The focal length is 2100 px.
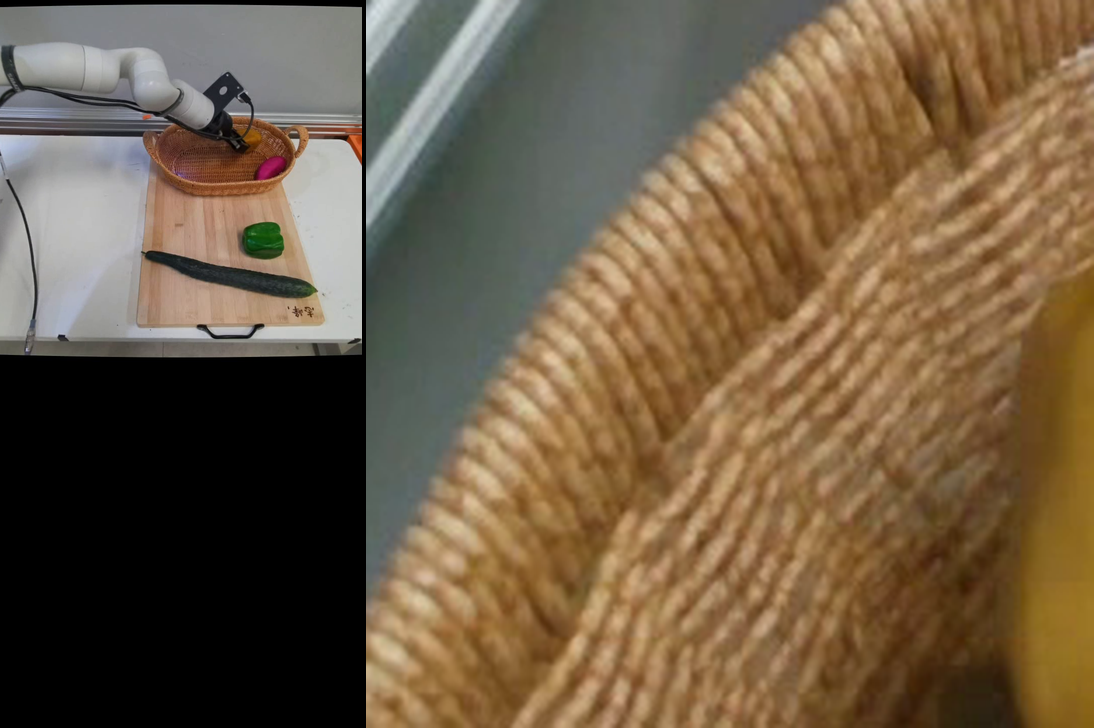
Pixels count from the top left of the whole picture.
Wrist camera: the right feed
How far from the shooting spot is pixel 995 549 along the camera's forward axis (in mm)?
257

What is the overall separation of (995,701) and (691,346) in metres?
0.063

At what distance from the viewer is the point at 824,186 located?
22.3 cm

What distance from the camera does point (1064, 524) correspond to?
0.174 metres

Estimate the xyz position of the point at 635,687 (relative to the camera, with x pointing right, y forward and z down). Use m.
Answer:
(-0.010, 0.226, 0.035)

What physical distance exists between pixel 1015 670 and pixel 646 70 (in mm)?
478

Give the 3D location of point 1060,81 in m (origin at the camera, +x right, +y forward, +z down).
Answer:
(0.037, 0.235, -0.032)

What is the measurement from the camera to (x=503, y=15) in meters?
0.462

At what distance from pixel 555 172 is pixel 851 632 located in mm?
365

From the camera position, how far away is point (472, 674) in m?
0.203

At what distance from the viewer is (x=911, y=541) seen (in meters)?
0.252

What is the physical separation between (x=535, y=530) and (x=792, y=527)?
1.66 inches

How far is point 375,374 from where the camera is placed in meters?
0.538

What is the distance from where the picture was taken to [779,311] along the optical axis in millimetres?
228

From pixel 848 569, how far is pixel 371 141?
0.717ft

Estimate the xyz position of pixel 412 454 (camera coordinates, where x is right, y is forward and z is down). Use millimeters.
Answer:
(-83, 562, 24)

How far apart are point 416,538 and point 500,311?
38.8 cm

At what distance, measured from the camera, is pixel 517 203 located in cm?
58.3
